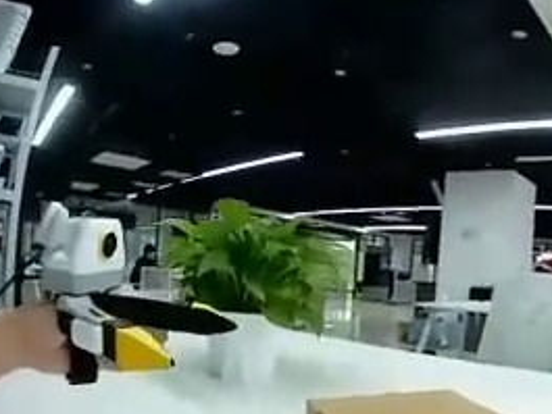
the spot at [98, 98] distance from lens (feet) = 14
measured depth of the spot at [419, 369] (feet) = 3
farther object (the spot at [548, 109] | the spot at [171, 144]) = spot at [171, 144]
more distant: the spot at [238, 209] or the spot at [417, 46] = spot at [417, 46]
measured distance the spot at [538, 379] to the spot at [419, 369] (feet) = 1
distance from the spot at [548, 109] to the spot at [417, 46] (feet) = 5
